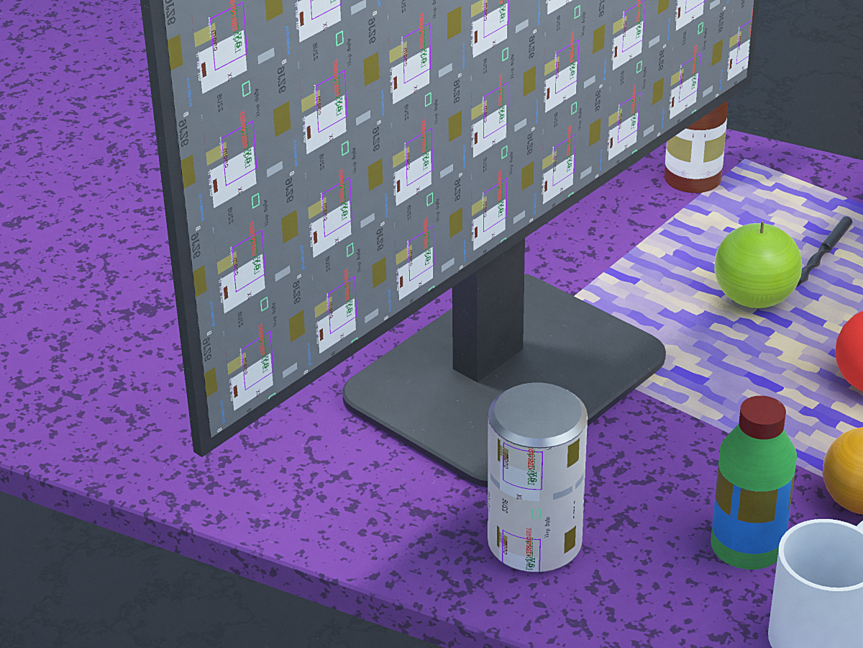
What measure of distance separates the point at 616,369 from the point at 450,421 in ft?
0.466

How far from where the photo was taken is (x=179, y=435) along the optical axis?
1464mm

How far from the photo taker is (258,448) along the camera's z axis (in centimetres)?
145.1

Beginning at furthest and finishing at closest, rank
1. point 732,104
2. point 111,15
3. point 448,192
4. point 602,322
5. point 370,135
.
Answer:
point 732,104 → point 111,15 → point 602,322 → point 448,192 → point 370,135

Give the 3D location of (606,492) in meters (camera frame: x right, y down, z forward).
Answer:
(0.127, 0.122, 1.406)

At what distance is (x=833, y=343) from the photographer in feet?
5.054

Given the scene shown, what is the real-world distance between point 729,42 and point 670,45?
0.089 m

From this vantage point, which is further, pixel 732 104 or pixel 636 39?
pixel 732 104

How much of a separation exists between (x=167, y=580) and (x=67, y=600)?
4.81 inches

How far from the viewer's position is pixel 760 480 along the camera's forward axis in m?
1.292

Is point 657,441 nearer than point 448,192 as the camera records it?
No

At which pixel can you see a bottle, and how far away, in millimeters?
(754, 486), 1296 millimeters

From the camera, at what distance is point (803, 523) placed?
1268 mm

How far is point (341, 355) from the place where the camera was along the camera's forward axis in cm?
132.5

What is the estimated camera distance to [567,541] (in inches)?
52.34

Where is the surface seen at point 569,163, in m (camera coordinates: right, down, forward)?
(0.103, -0.119, 1.447)

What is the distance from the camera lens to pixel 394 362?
151.4cm

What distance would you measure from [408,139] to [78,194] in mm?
537
